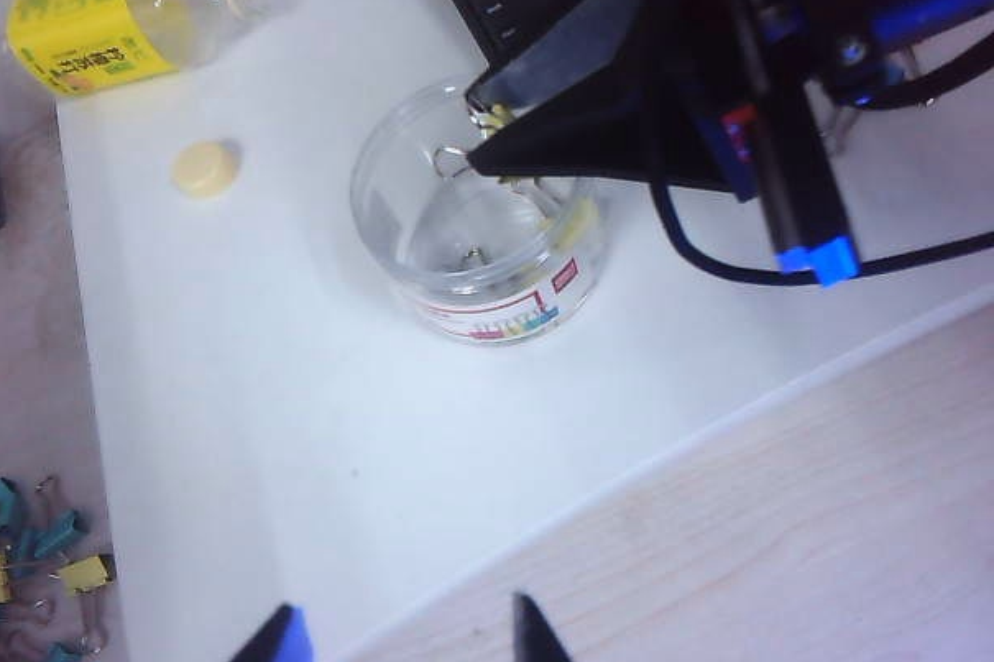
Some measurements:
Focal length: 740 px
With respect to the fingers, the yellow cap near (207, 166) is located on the left.
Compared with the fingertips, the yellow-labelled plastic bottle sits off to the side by 0.192 m to the left.
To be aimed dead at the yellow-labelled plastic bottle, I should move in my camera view up.
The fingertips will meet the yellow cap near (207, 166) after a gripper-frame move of 0.148 m to the left, 0.047 m down and 0.344 m forward.
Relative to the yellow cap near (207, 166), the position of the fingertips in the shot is lower.
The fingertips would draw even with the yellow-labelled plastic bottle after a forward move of 0.400 m.
